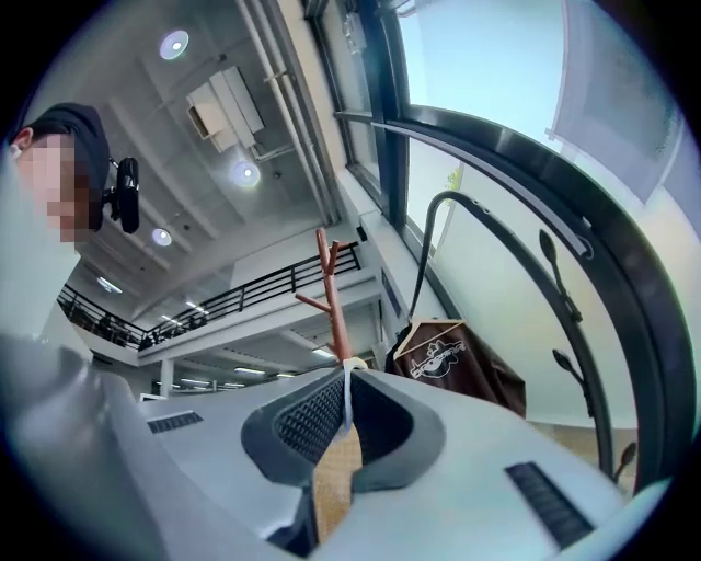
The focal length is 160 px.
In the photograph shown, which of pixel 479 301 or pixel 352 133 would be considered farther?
pixel 352 133

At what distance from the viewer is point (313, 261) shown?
3.27m

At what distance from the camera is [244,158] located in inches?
101.10

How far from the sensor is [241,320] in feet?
8.54

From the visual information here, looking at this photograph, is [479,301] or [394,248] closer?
[479,301]

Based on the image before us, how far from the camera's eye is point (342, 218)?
379.3 cm

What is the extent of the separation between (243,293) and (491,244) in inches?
153.76

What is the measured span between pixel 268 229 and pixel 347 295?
310.8 centimetres

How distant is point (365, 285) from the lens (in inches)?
100.82

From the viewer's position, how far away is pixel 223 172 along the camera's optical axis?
284.0cm

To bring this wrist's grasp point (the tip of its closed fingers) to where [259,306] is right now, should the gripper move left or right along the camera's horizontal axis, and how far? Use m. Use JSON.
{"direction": "left", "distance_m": 1.587}

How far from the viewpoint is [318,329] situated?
144.27 inches

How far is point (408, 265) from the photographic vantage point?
1.38 meters

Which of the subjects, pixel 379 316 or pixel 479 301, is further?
pixel 379 316

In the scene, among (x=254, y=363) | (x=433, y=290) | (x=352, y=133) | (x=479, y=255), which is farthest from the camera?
(x=254, y=363)

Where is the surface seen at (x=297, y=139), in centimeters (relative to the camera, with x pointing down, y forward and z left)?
(-251.2, 219.5, 89.7)

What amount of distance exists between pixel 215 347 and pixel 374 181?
13.321 feet

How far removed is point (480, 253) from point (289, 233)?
401.2 cm

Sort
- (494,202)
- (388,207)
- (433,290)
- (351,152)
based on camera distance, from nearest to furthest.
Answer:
(494,202), (433,290), (388,207), (351,152)

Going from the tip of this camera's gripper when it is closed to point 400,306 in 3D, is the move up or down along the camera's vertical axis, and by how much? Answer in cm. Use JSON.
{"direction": "down", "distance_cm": 12.2}

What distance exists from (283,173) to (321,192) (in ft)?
3.73

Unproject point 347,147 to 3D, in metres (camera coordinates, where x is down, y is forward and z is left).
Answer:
(-2.416, 2.361, 0.040)

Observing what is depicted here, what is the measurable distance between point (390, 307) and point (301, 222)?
3198 mm

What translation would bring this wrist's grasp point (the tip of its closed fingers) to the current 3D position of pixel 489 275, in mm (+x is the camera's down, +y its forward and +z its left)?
(-114, 617, -742)

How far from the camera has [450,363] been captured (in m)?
0.72

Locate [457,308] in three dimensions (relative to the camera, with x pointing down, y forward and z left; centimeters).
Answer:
(15.4, 106.7, -77.2)

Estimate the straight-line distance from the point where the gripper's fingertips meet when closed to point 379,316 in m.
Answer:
3.43
